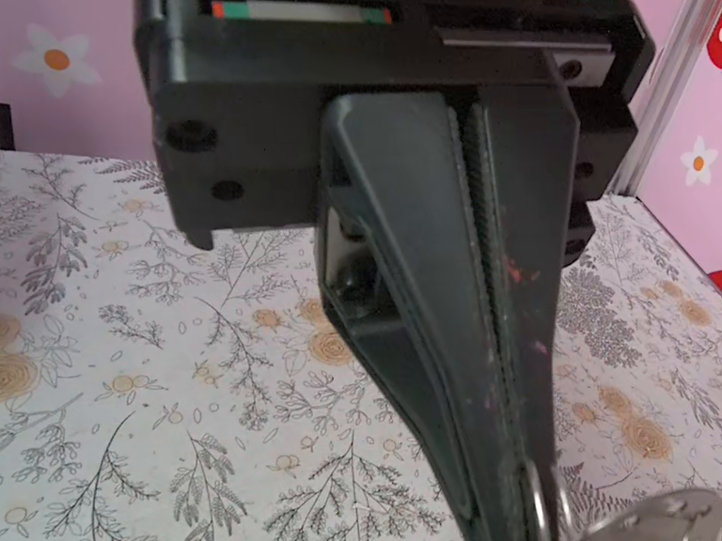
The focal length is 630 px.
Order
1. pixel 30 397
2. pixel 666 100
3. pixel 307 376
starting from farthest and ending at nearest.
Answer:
1. pixel 666 100
2. pixel 307 376
3. pixel 30 397

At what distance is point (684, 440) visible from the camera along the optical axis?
0.494m

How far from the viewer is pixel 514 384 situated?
10.4 centimetres

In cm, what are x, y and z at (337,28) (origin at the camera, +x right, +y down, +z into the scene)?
(-0.3, -4.0, 11.6)

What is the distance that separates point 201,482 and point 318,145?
33.7cm

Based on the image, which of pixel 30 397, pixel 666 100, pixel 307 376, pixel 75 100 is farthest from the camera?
pixel 666 100

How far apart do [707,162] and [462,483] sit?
2.572 ft

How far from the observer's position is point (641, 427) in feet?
1.632

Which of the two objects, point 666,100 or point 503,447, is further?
point 666,100

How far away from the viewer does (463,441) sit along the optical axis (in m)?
0.103

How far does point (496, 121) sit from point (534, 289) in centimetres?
3.0

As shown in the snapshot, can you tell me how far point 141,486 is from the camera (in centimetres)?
41.3

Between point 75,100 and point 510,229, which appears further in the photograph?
point 75,100

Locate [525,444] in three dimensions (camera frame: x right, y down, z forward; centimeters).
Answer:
(2.7, 2.7, 10.2)

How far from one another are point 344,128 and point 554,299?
0.045 meters

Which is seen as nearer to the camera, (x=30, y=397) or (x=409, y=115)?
(x=409, y=115)

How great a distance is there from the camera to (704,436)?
500 millimetres

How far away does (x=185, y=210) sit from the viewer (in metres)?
0.145

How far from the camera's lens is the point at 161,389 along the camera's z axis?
0.468 metres

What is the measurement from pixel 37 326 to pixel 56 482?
0.123m

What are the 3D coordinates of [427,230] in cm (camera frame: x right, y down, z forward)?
(1.2, -0.6, 10.8)

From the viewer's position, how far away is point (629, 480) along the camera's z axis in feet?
1.489

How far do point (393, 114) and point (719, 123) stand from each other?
778 millimetres
